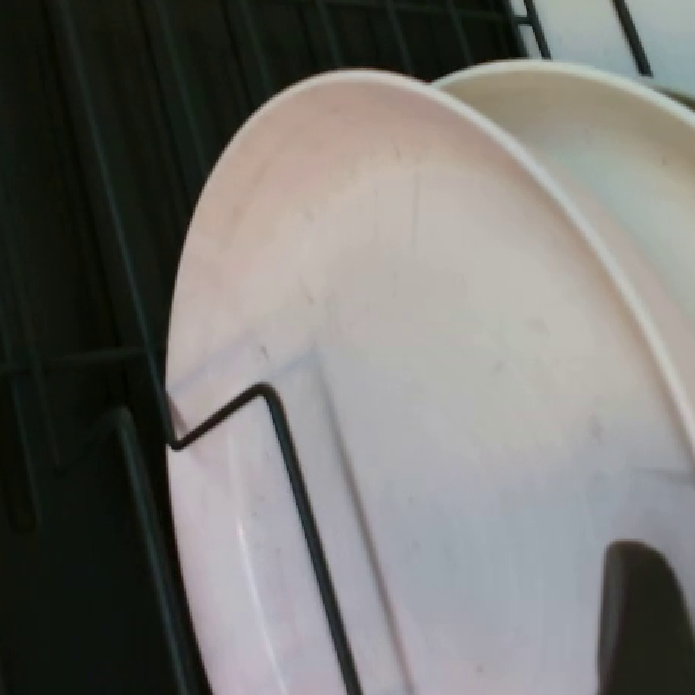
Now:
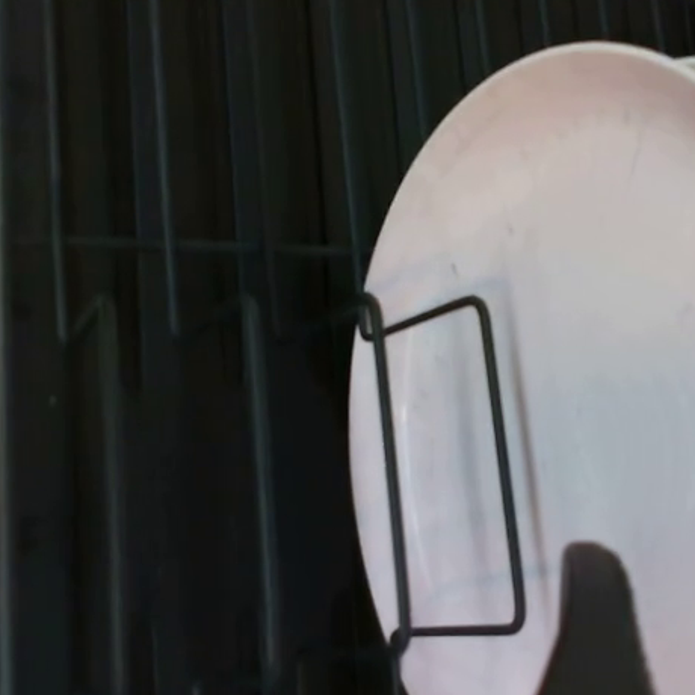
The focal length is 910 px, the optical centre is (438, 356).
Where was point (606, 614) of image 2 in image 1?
on the gripper
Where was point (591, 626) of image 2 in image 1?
on the gripper
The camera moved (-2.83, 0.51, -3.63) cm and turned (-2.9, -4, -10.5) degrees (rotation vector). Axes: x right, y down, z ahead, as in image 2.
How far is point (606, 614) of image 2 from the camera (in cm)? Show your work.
In image 1: it moves with the camera, so can't triangulate
Depth by eye ≈ 9.3 cm
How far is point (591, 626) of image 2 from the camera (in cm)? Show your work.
In image 1: it moves with the camera, so can't triangulate
Depth by eye ≈ 9.1 cm
